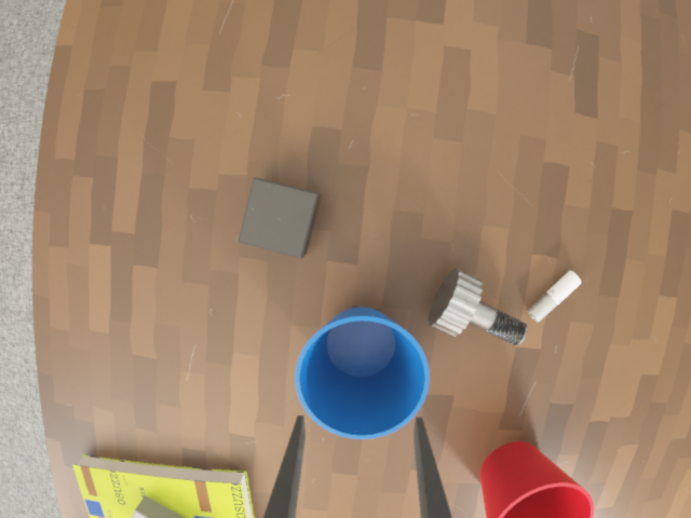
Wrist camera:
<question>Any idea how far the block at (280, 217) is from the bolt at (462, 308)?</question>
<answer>From the block at (280, 217) to the bolt at (462, 308) it is 14.4 cm.</answer>
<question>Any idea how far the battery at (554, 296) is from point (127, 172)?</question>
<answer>From the battery at (554, 296) to point (127, 172) it is 36.8 cm.</answer>
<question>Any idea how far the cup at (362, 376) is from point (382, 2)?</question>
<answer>From the cup at (362, 376) to point (382, 2) it is 30.6 cm.</answer>
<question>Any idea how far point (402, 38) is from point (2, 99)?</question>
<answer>From point (402, 38) to point (2, 99) it is 154.0 cm.</answer>
